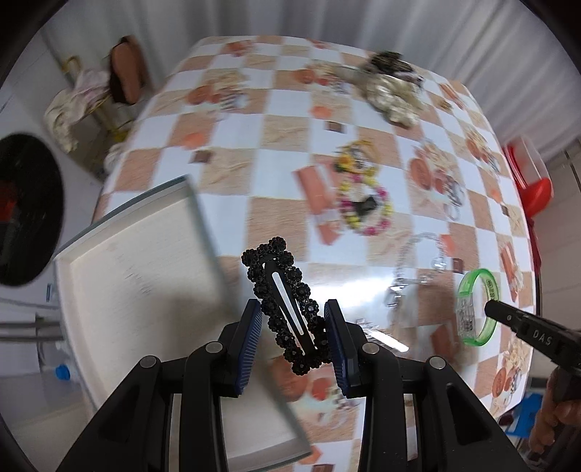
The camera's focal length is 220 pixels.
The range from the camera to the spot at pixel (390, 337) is 202 mm.
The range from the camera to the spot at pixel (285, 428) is 173 mm.
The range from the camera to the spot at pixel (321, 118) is 260 mm.
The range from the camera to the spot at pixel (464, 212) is 245 mm.
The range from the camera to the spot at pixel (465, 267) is 226 mm.
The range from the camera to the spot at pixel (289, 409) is 179 mm.
